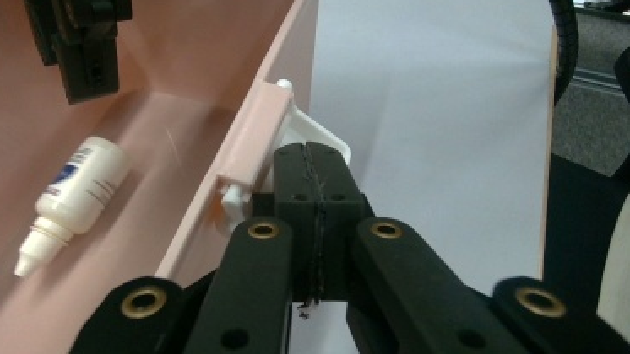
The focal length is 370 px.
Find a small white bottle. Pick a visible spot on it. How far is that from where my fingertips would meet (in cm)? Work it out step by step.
Where the fingertips would meet: pixel (296, 164), depth: about 10.8 cm
Small white bottle: pixel (73, 201), depth: about 20.0 cm
Ahead = object depth - fingertip depth = 20.0 - 10.8 = 9.2 cm
Right of the fingertips: about -11.8 cm
Down from the fingertips: about 1.6 cm
Straight-line distance = sqrt(ahead^2 + right^2 + down^2) = sqrt(9.2^2 + (-11.8)^2 + 1.6^2) = 15.0 cm
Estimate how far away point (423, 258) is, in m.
0.067
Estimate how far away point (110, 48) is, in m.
0.160
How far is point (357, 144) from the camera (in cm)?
24.6
